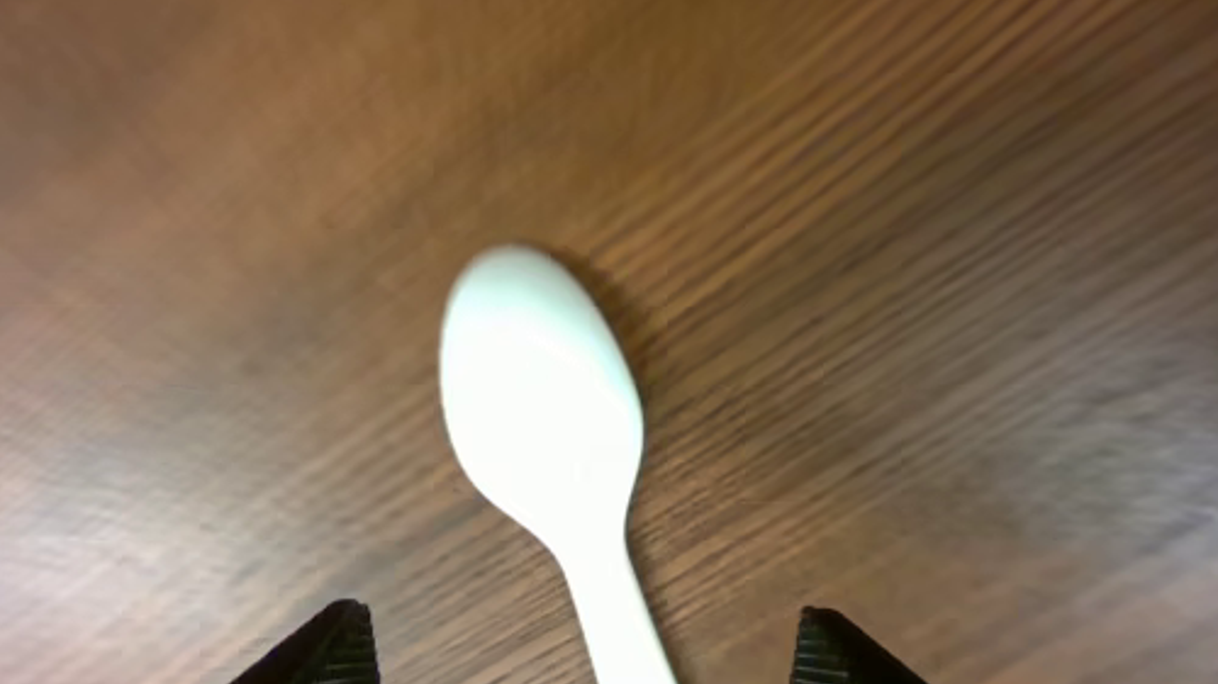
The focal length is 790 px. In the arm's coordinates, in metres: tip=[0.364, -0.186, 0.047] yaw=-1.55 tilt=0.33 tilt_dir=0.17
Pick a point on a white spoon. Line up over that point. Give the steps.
White spoon: at (551, 444)
Going straight down, the gripper lands at: (596, 514)
Offset right in the image ~ -0.009 m
Offset up in the image ~ 0.013 m
Image right, in the arm's axes = (cos(yaw), sin(yaw)) = (cos(-1.55), sin(-1.55)) = (0.021, -1.000)
Image up, in the arm's axes = (-sin(yaw), cos(yaw)) = (1.000, 0.021)
Move = offset right * image right + offset up * image up = -0.009 * (0.021, -1.000) + 0.013 * (1.000, 0.021) = (0.013, 0.009) m
Goal = tip + move = (0.364, -0.186) + (0.013, 0.009) = (0.377, -0.177) m
Distance to move = sqrt(0.013**2 + 0.009**2) = 0.016 m
Lined up already (within 0.02 m)? 0.016 < 0.02, so yes
